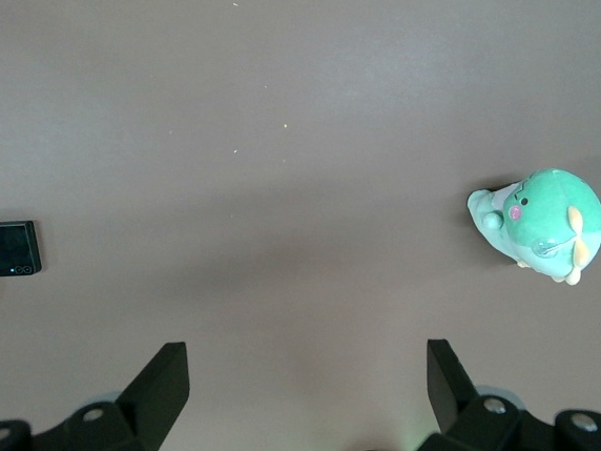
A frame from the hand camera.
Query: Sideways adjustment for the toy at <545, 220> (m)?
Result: Right by 0.242 meters.
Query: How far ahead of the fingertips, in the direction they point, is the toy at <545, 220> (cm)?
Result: Approximately 27.4 centimeters.
